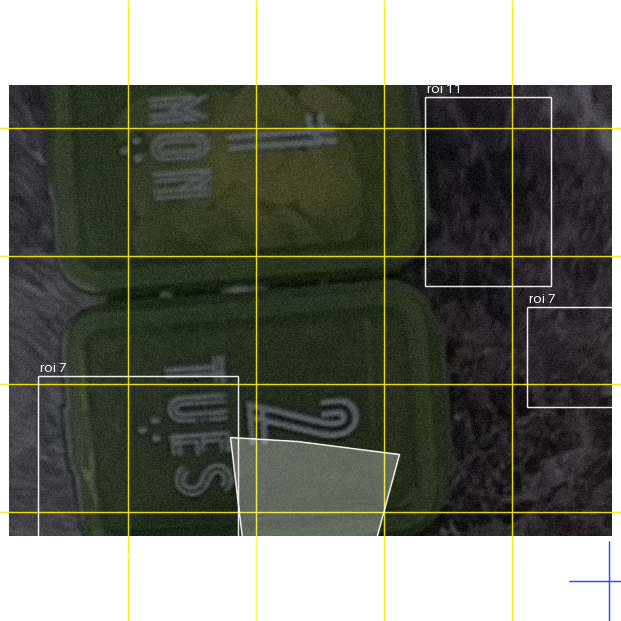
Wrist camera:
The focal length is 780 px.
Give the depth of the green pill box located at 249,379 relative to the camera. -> 8.0 cm
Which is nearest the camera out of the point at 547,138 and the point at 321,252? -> the point at 321,252
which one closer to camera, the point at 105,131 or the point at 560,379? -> the point at 105,131
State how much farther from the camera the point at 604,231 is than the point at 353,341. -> 6.9 cm
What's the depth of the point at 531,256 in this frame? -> 14.9 cm
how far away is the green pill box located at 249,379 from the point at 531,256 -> 8.7 cm
